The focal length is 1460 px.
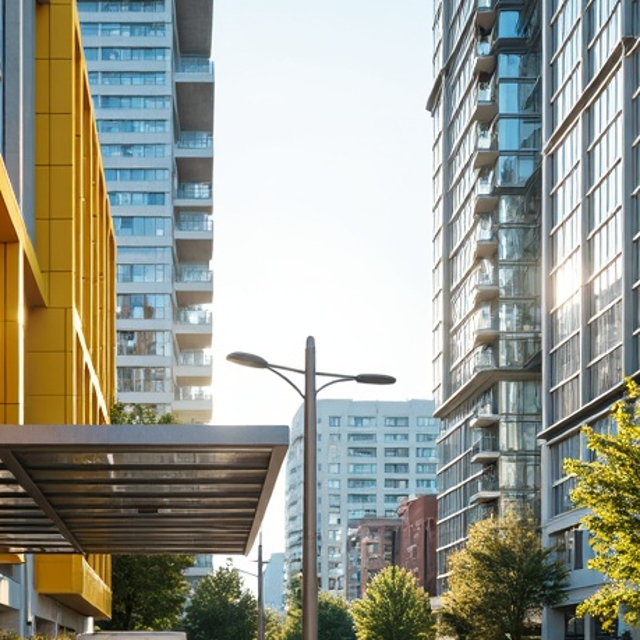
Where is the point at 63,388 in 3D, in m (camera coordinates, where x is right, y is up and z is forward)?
(-7.23, -1.92, 40.84)

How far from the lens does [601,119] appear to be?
69895mm

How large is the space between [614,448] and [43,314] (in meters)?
16.4

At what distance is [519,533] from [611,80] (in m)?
22.7

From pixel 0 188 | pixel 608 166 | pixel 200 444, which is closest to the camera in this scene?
pixel 200 444

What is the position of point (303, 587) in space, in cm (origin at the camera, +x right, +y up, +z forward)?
(-21, -345, 1876)

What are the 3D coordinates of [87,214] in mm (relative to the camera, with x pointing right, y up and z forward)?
(-7786, 3548, 48773)

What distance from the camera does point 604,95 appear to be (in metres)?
69.5

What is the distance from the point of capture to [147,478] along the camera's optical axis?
23.0 m

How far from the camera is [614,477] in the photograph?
4130cm

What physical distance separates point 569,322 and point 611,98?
39.6 ft

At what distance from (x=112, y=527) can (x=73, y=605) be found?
25656 mm

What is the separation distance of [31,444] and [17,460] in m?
1.17

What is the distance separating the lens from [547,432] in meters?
77.2

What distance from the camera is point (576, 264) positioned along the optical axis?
243 ft

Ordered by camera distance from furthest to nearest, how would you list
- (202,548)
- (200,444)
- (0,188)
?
(202,548) > (0,188) > (200,444)

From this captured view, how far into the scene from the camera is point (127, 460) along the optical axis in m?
21.4

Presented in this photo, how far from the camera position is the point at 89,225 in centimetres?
5000

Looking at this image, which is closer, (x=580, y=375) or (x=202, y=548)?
(x=202, y=548)

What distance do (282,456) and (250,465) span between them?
1.31 metres

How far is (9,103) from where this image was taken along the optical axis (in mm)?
34913

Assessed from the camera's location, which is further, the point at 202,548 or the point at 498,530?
the point at 498,530
